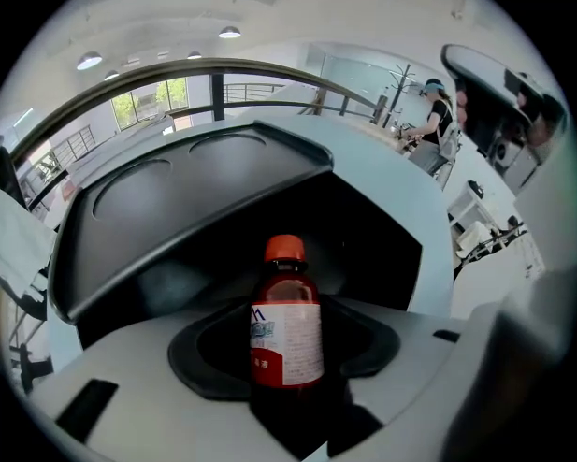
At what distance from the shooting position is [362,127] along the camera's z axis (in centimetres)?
89.1

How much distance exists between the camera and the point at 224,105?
1.775 ft

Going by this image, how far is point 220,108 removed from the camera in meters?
0.532

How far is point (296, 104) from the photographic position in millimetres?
835
